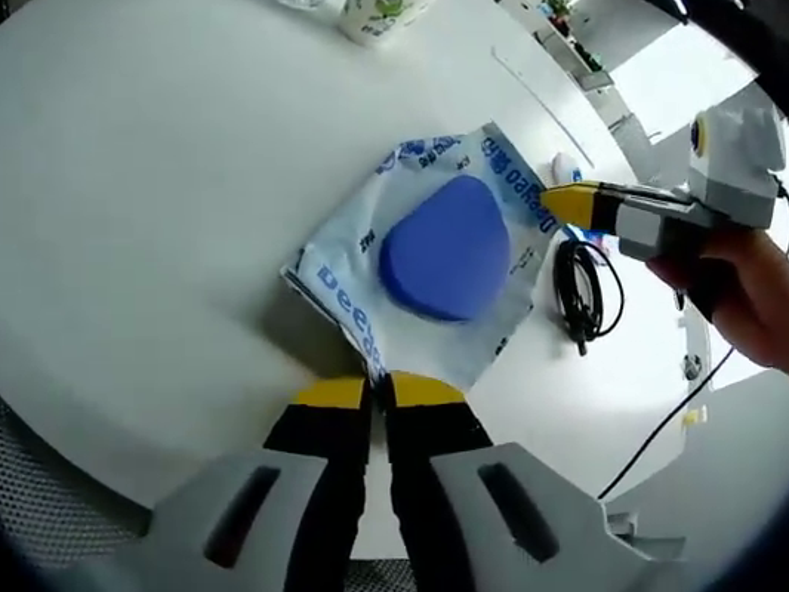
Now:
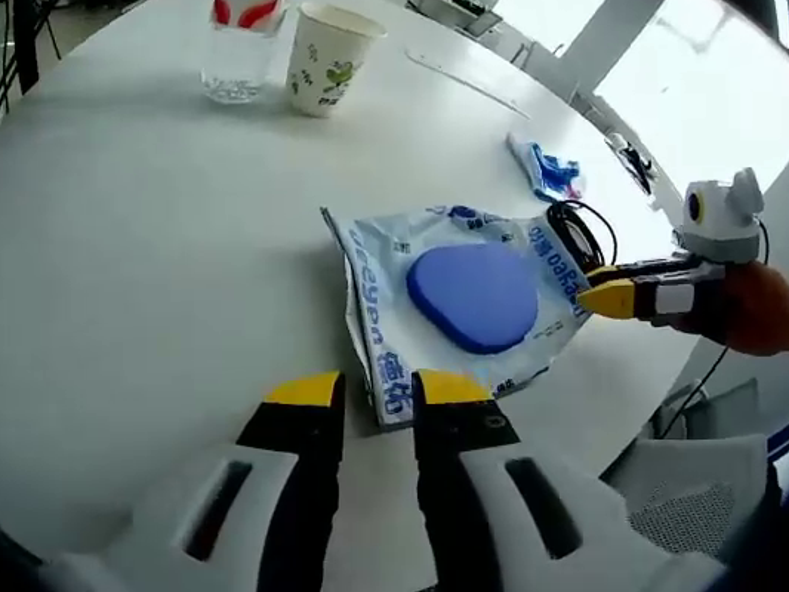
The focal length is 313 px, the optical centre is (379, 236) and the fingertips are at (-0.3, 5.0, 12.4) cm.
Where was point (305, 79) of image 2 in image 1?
[356, 3]
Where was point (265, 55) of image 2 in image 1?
out of view
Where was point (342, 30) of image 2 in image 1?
out of view
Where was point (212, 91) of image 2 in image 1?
out of view
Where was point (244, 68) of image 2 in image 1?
out of view
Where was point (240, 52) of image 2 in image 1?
out of view
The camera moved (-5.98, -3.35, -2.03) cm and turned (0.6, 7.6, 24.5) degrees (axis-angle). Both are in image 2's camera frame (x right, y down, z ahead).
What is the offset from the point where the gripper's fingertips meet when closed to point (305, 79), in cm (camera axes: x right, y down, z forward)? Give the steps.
Match in image 1: (356, 3)
Lens distortion: too large to triangulate
Estimated depth ≈ 20.4 cm
Right of the camera ≈ -5.4 cm
Down from the camera ≈ -11.5 cm
From the fingertips = (right, down, depth) − fingertips = (-5.4, -11.5, 20.4) − (-0.3, 5.0, 12.4) = (-5.1, -16.5, 8.0) cm
Between the fingers? no
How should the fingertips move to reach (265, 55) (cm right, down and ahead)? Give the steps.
Match in image 1: out of view, so can't triangulate
Estimated depth ≈ 18.5 cm
Right of the camera ≈ -8.1 cm
Down from the camera ≈ -12.9 cm
From the fingertips = (right, down, depth) − fingertips = (-8.1, -12.9, 18.5) − (-0.3, 5.0, 12.4) = (-7.8, -17.9, 6.1) cm
Between the fingers? no
